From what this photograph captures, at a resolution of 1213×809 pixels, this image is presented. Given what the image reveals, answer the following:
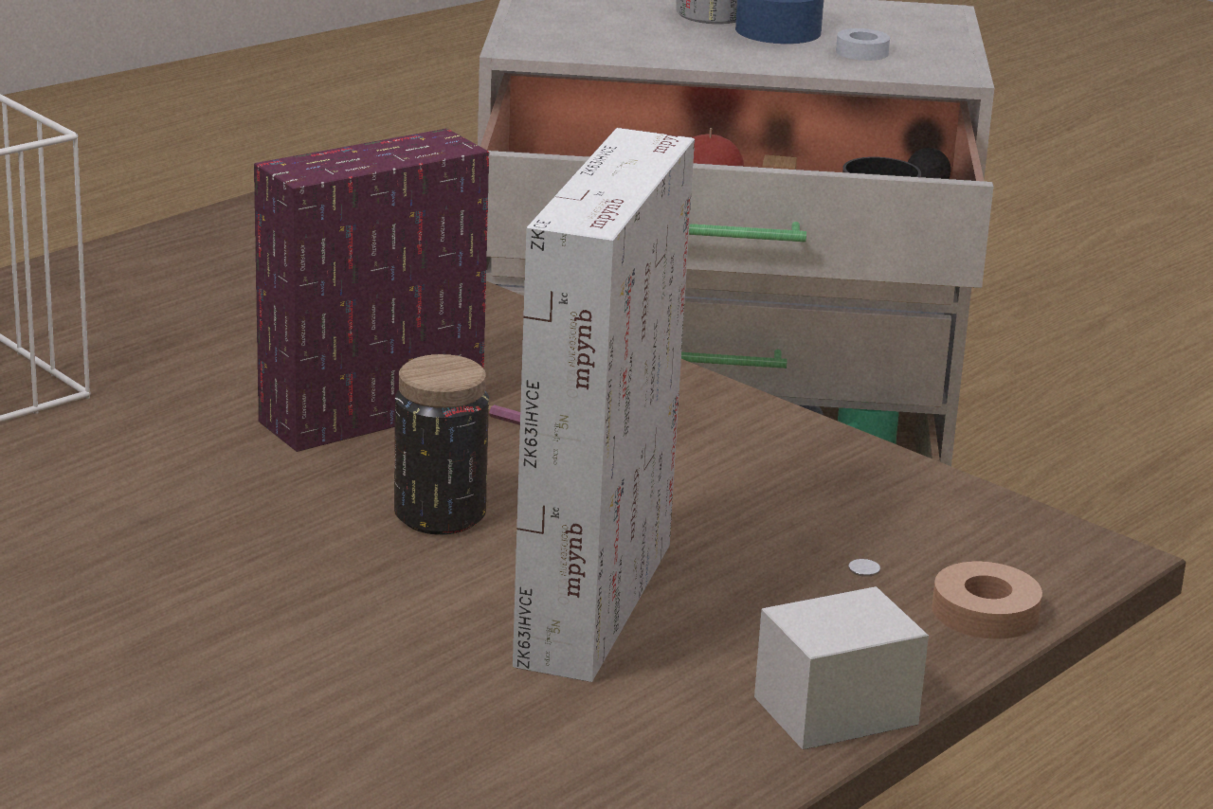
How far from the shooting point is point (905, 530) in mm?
1774

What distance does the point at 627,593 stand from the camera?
1.630m

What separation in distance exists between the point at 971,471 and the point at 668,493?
1.657 m

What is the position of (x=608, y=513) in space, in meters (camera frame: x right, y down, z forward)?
(0.001, 0.068, 1.541)

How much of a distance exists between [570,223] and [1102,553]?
51.7 cm

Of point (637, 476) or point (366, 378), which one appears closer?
point (637, 476)

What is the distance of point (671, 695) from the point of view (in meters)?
1.560

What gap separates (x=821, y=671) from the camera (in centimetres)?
149.0

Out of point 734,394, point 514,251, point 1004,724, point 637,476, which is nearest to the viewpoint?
point 637,476

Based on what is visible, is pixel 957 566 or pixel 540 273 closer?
pixel 540 273

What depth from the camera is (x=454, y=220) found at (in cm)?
184.9

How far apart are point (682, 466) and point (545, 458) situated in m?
0.351

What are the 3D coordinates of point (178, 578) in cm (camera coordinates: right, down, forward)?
(-28.6, 11.6, 166.8)

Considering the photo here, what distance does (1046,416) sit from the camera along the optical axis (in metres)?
3.469

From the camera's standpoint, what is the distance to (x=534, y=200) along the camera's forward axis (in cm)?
249.8

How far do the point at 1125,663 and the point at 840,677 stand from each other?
1.450m

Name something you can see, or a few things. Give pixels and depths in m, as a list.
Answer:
- coin [864, 567]: 1.718 m

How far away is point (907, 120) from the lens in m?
2.774
